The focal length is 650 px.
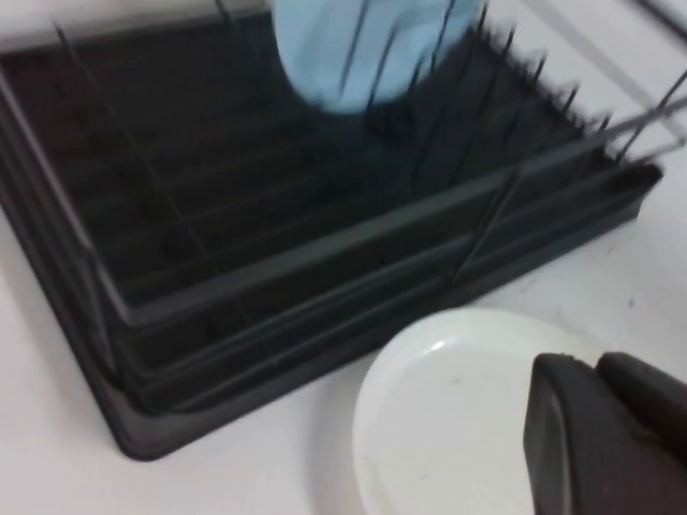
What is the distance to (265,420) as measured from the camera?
351mm

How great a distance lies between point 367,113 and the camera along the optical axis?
49.4 centimetres

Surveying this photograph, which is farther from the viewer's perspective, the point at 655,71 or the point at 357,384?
the point at 655,71

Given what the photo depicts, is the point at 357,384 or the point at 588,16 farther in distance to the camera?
the point at 588,16

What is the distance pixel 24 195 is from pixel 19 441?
140mm

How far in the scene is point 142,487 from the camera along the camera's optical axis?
316mm

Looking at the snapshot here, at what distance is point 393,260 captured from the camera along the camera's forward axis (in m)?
0.412

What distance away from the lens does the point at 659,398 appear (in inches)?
3.73

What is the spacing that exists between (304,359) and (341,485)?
0.068 meters

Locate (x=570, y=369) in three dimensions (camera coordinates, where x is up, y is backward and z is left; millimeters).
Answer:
(-17, -106, -38)

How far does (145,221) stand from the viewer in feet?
1.301

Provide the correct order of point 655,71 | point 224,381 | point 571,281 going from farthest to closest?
point 655,71 → point 571,281 → point 224,381

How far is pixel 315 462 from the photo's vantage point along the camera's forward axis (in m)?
0.338

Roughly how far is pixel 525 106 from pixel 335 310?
27.8 centimetres

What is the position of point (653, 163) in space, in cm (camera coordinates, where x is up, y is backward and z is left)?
(7.9, -50.7, -24.4)

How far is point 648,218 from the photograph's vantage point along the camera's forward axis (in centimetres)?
50.9

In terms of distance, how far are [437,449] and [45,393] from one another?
208 millimetres

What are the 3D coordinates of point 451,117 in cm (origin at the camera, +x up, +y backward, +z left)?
(11.6, -51.0, -9.0)

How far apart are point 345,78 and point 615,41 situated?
0.388 m

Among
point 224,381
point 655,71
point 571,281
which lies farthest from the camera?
point 655,71

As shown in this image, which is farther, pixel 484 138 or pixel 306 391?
pixel 484 138

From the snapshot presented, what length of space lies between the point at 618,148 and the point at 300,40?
0.300 meters

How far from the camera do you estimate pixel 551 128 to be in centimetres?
52.6
